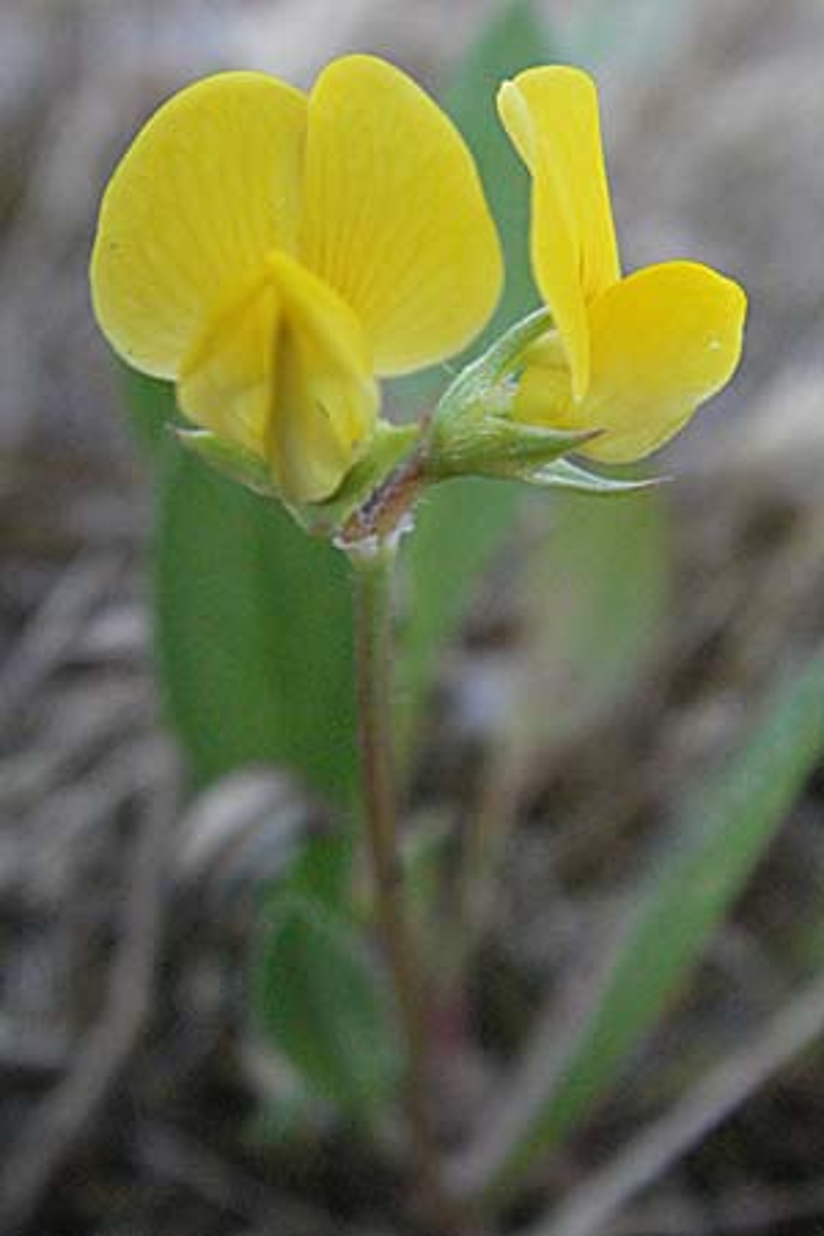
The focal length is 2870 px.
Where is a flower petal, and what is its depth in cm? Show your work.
Position in the image: (564, 199)
Endpoints: (547, 67), (580, 396)
Apparent size = √((580 - 547)² + (396 - 67)²) = 331 px
True size ≈ 1.0 cm
Depth = focal length × true size / apparent size = 2870 × 1.0 / 331 = 8.7 cm
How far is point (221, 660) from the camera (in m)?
0.122
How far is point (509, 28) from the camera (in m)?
0.124
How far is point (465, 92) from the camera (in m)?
0.125
